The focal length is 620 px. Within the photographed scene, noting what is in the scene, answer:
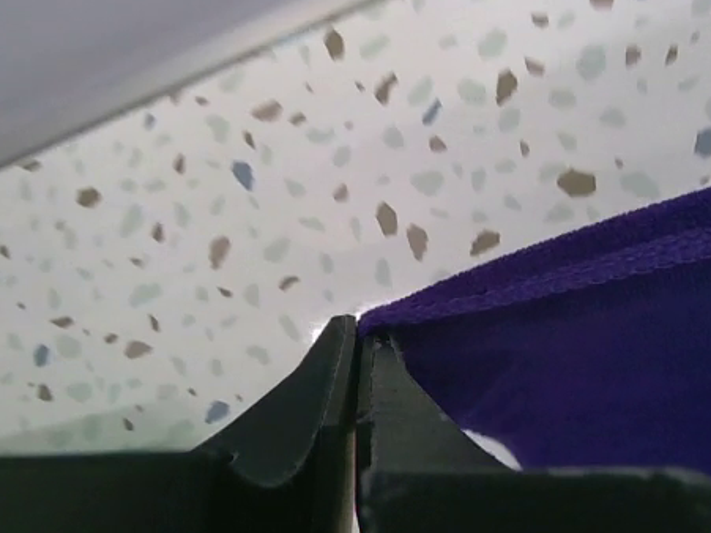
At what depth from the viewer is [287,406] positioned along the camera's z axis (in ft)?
0.304

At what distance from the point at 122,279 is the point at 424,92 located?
0.242 meters

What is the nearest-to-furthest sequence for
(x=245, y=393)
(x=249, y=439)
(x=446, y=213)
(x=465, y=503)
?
(x=465, y=503)
(x=249, y=439)
(x=446, y=213)
(x=245, y=393)

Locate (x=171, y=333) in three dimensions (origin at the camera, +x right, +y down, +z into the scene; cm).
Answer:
(-12.2, 4.4, 42.0)

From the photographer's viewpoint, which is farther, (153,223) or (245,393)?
(153,223)

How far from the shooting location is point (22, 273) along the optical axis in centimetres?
46.3

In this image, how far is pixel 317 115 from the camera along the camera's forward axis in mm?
390

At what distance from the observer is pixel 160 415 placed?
16.59 inches

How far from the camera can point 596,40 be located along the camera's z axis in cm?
33.4

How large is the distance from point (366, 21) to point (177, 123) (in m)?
0.147

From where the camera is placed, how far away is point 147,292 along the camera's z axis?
427 millimetres

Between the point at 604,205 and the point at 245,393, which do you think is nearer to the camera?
the point at 604,205

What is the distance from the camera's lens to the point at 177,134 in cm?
42.3

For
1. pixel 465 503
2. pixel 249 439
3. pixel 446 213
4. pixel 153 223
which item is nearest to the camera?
pixel 465 503

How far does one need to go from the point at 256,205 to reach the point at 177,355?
11.3cm

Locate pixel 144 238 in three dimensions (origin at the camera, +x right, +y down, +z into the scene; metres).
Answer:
(-0.144, -0.019, 0.429)

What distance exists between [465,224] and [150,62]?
25.2cm

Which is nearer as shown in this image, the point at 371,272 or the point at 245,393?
the point at 371,272

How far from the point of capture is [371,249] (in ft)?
1.234

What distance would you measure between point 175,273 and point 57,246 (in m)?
0.101

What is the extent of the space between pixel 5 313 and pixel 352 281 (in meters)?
0.270

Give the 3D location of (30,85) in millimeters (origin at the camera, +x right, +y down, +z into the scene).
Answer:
(-229, -127, 438)

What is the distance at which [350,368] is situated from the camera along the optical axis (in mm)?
111
